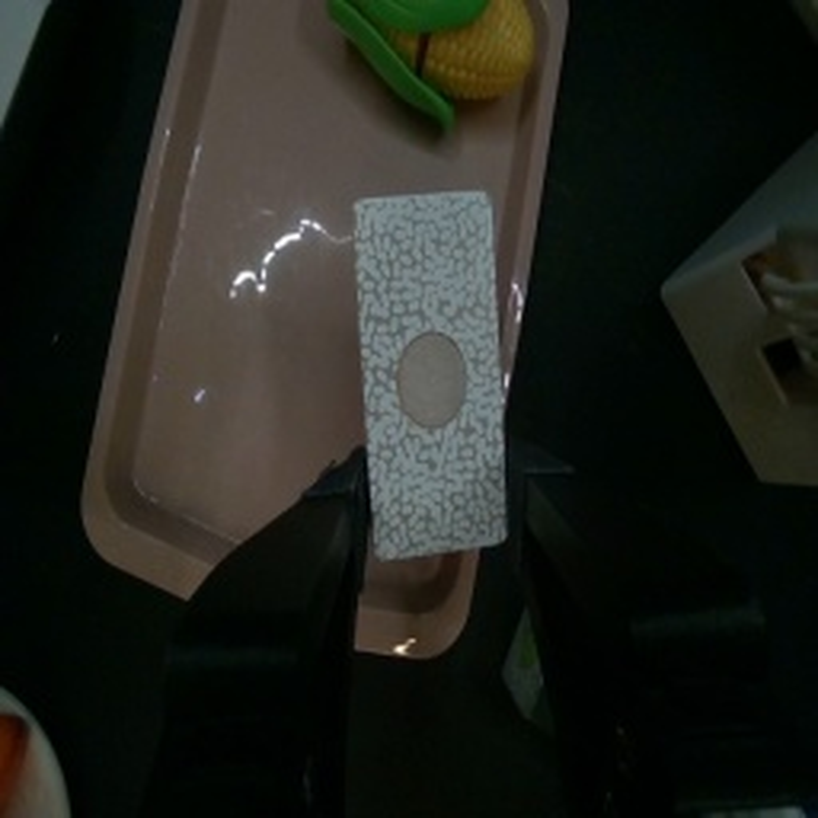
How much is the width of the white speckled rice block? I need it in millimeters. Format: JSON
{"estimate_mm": 33}
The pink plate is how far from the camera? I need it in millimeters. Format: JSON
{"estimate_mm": 209}
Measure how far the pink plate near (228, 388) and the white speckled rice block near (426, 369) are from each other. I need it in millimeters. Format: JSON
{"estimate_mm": 115}
